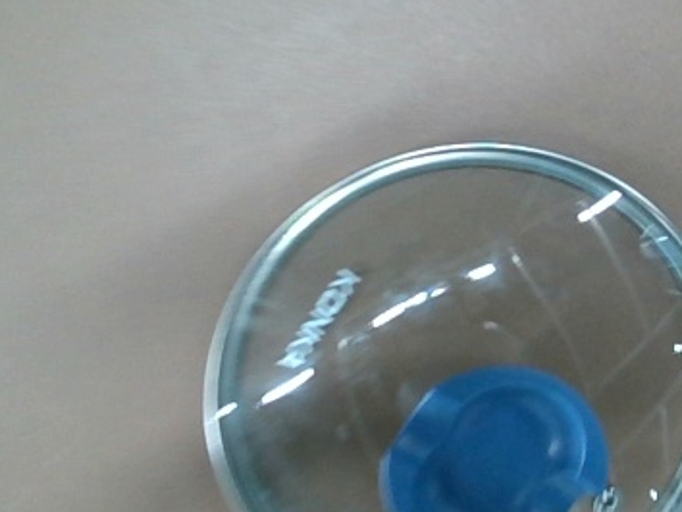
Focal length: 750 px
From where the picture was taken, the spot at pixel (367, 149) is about 232 mm away.
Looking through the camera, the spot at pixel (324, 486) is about 254 mm away.
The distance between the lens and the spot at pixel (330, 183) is 234 mm.
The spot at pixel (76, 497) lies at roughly 260 mm from the camera.
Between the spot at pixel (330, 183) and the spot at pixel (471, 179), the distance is 44 mm.
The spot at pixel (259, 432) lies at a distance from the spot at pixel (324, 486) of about 29 mm.
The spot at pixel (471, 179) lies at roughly 231 mm from the camera.
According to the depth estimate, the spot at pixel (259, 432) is 251 mm from the camera.
